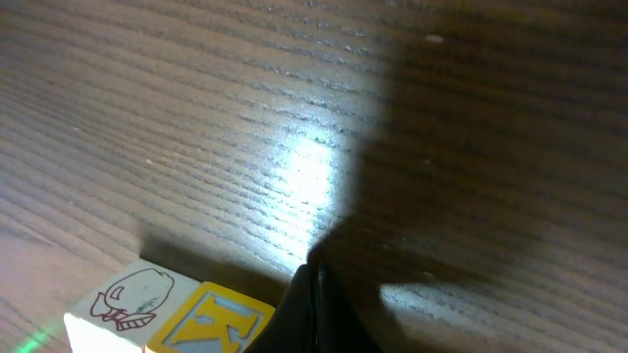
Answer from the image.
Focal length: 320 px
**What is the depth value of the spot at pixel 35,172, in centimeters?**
12.1 cm

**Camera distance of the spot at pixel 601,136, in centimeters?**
6.1 cm

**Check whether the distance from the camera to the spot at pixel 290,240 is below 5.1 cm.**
No

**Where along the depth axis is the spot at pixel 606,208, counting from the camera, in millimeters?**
65 mm

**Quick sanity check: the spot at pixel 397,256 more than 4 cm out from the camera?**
Yes

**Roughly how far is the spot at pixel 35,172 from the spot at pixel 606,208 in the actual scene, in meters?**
0.176 m

